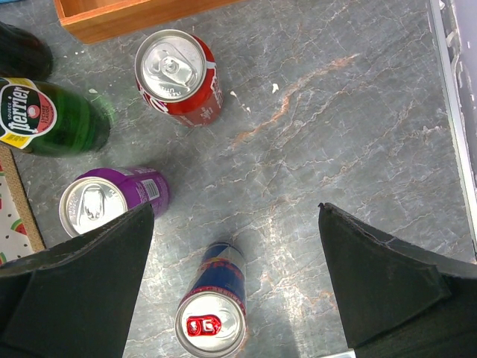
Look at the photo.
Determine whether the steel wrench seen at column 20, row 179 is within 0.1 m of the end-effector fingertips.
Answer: no steel wrench in this image
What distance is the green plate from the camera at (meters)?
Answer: not in view
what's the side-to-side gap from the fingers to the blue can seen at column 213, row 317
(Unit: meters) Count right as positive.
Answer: -0.016
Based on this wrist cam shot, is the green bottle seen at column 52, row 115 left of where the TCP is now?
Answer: yep
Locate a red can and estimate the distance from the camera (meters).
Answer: column 177, row 74, 0.215 m
